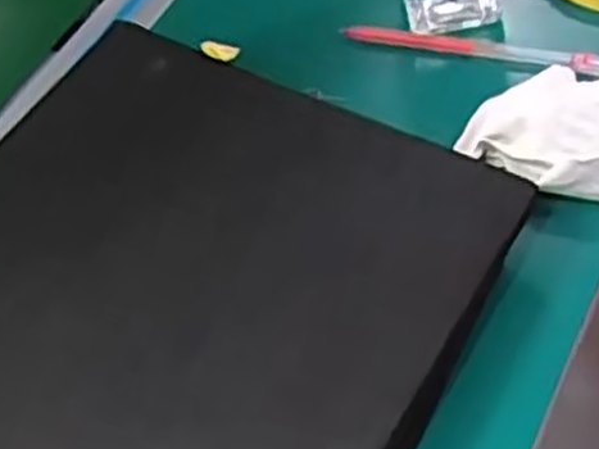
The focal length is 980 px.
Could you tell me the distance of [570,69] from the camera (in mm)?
493

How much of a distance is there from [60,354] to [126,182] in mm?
88

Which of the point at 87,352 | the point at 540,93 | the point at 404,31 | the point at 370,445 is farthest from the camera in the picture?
the point at 404,31

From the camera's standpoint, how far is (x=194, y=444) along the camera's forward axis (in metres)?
0.39

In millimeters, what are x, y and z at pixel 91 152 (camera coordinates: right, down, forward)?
(-98, -35, 484)

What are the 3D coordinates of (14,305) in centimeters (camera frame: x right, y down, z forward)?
(-12.2, 3.5, 45.0)

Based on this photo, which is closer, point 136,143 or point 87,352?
point 87,352

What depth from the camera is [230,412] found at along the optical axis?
39.7 cm

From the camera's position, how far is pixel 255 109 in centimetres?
48.0

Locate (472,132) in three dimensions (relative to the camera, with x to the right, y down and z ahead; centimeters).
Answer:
(8.4, -4.5, 47.3)

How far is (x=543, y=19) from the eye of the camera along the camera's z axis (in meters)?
0.53

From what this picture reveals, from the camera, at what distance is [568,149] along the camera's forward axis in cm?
44.7

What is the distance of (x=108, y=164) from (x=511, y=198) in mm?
190

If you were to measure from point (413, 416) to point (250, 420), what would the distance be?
64mm

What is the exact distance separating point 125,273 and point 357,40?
0.19 meters

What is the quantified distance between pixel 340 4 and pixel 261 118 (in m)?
0.11

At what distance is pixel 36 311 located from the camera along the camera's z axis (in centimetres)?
44.4

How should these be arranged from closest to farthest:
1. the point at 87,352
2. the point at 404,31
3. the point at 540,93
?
the point at 87,352 < the point at 540,93 < the point at 404,31

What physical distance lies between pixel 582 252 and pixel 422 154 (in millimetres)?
87

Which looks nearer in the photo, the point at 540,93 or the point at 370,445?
the point at 370,445

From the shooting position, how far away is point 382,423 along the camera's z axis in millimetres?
379

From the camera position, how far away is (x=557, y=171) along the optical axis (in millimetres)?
445
